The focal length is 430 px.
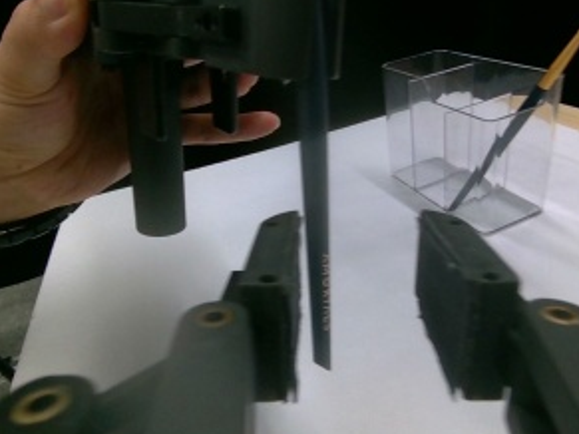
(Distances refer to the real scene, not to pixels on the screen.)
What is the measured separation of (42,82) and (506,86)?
281 millimetres

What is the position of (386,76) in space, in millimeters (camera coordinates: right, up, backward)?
(79, 112, -342)

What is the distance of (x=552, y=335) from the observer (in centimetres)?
6.0

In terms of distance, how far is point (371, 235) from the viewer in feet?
1.056

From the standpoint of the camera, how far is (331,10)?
100 mm

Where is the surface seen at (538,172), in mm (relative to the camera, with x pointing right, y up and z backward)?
(170, 31, -283)

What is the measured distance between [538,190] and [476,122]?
0.079 meters

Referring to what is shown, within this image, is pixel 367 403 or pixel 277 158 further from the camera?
pixel 277 158

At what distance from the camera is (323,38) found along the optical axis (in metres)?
0.098

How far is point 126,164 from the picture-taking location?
22.1 cm

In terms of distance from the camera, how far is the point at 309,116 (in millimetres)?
101

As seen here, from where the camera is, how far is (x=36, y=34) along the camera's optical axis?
0.143 meters

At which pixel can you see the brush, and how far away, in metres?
(317,281), 0.113 metres

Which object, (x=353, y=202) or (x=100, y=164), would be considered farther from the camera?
(x=353, y=202)

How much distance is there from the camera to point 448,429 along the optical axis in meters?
0.185

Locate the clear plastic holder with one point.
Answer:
(428, 140)

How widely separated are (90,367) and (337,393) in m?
0.153

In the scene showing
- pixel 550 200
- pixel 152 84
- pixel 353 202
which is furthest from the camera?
pixel 353 202

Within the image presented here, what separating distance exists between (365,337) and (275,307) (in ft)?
0.589
